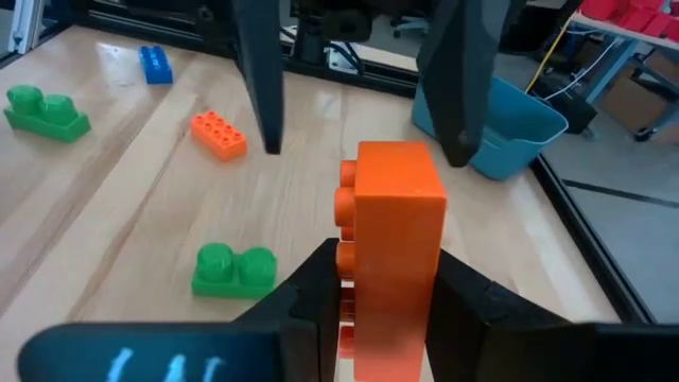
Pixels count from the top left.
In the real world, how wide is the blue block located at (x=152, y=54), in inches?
1.2
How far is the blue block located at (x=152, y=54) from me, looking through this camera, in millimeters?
458
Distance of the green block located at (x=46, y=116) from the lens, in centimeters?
33.4
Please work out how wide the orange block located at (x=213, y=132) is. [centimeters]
3.5
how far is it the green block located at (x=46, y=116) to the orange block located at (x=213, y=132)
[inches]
6.1
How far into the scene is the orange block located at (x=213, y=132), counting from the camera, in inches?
15.1
